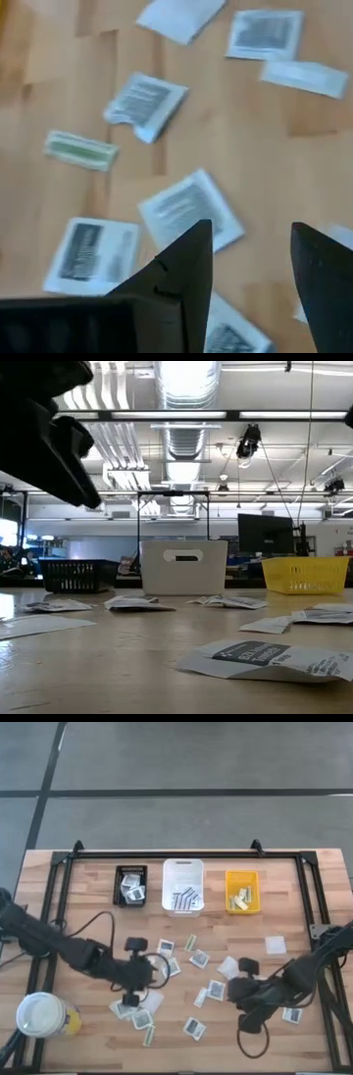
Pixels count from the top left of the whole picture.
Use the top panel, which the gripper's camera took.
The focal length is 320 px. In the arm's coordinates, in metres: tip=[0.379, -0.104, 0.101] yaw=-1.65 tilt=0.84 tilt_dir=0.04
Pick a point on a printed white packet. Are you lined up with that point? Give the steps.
Printed white packet: at (188, 208)
Spot straight below the gripper: (262, 280)
Offset right in the picture ≈ -0.046 m
Offset up in the picture ≈ 0.047 m
Picture right, in the arm's axes = (cos(yaw), sin(yaw)) = (cos(-1.65), sin(-1.65)) = (-0.079, -0.997)
Picture up, in the arm's axes = (-sin(yaw), cos(yaw)) = (0.997, -0.079)
Move = offset right × picture right + offset up × picture up = -0.046 × (-0.079, -0.997) + 0.047 × (0.997, -0.079) = (0.050, 0.042) m
Target = tip + move = (0.379, -0.104) + (0.050, 0.042) = (0.429, -0.062) m
Distance to move = √(0.050² + 0.042²) = 0.065 m
Lined up (within 0.02 m)? 0.065 ≥ 0.02, so no
